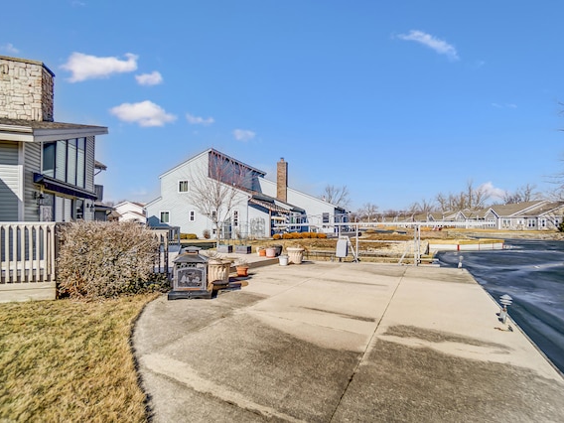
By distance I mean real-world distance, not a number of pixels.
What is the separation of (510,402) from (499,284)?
10198 millimetres

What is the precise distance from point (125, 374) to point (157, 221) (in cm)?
2752

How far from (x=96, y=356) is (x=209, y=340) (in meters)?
1.42

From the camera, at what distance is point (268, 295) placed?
6.96m

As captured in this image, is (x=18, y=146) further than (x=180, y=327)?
Yes

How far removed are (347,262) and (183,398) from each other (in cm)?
1080

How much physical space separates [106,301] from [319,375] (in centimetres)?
508

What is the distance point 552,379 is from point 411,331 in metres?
1.83

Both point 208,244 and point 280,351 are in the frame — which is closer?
point 280,351

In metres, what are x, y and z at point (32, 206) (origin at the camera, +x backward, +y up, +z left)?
(-9.70, 0.18, 8.28)

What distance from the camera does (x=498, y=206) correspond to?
66.5 m

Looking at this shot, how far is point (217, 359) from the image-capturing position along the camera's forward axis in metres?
3.72

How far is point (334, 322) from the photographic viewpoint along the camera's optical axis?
5161 millimetres

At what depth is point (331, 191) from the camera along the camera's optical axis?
6533cm

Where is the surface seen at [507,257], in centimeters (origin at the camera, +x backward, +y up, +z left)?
(-1892, -326, -1593)

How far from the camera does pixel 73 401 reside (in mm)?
2863

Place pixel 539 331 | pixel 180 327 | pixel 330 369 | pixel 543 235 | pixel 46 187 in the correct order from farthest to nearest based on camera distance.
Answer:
pixel 543 235 → pixel 46 187 → pixel 539 331 → pixel 180 327 → pixel 330 369

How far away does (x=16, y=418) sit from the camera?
266 cm

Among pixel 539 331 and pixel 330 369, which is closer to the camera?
pixel 330 369

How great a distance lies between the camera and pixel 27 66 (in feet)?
37.3

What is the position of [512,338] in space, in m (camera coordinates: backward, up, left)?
(-4.55, -2.15, -3.92)

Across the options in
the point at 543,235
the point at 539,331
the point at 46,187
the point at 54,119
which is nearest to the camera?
the point at 539,331

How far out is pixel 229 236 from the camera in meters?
26.4
